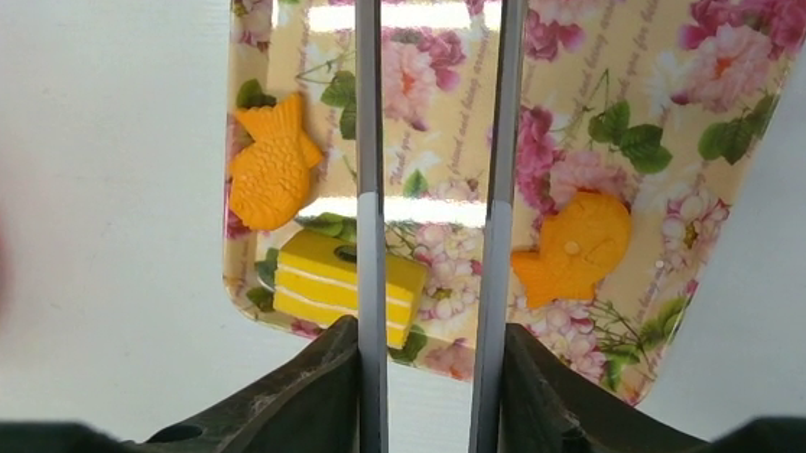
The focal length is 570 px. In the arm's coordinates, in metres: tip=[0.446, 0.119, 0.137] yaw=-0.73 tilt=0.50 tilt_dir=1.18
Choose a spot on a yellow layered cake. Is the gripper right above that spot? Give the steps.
Yellow layered cake: at (317, 267)
Spot straight below the gripper: (478, 201)
Offset right in the image ≈ -0.068 m
Offset up in the image ≈ -0.027 m
Image right, in the arm's axes = (cos(yaw), sin(yaw)) = (cos(-0.73), sin(-0.73)) = (0.745, -0.667)
Image up, in the arm's axes = (-sin(yaw), cos(yaw)) = (0.667, 0.745)
Move = offset right × image right + offset up × image up = -0.068 × (0.745, -0.667) + (-0.027) × (0.667, 0.745) = (-0.069, 0.025) m
New position = tip + move = (0.446, 0.119) + (-0.069, 0.025) = (0.377, 0.144) m
Distance to move = √((-0.069)² + 0.025²) = 0.073 m
Lined up (within 0.02 m)? 0.073 ≥ 0.02, so no
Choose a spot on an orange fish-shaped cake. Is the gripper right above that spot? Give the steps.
Orange fish-shaped cake: at (582, 240)
Spot straight below the gripper: (478, 201)
Offset right in the image ≈ 0.046 m
Offset up in the image ≈ -0.009 m
Image right, in the arm's axes = (cos(yaw), sin(yaw)) = (cos(-0.73), sin(-0.73)) = (0.745, -0.667)
Image up, in the arm's axes = (-sin(yaw), cos(yaw)) = (0.667, 0.745)
Move = offset right × image right + offset up × image up = 0.046 × (0.745, -0.667) + (-0.009) × (0.667, 0.745) = (0.028, -0.037) m
New position = tip + move = (0.446, 0.119) + (0.028, -0.037) = (0.474, 0.082) m
Distance to move = √(0.028² + (-0.037)²) = 0.046 m
Lined up (within 0.02 m)? 0.046 ≥ 0.02, so no
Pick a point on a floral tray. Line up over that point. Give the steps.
Floral tray: at (669, 22)
Spot straight below the gripper: (478, 201)
Offset right in the image ≈ 0.070 m
Offset up in the image ≈ 0.075 m
Image right, in the arm's axes = (cos(yaw), sin(yaw)) = (cos(-0.73), sin(-0.73)) = (0.745, -0.667)
Image up, in the arm's axes = (-sin(yaw), cos(yaw)) = (0.667, 0.745)
Move = offset right × image right + offset up × image up = 0.070 × (0.745, -0.667) + 0.075 × (0.667, 0.745) = (0.102, 0.009) m
New position = tip + move = (0.446, 0.119) + (0.102, 0.009) = (0.548, 0.128) m
Distance to move = √(0.102² + 0.009²) = 0.102 m
Lined up already (within 0.02 m)? 0.102 ≥ 0.02, so no
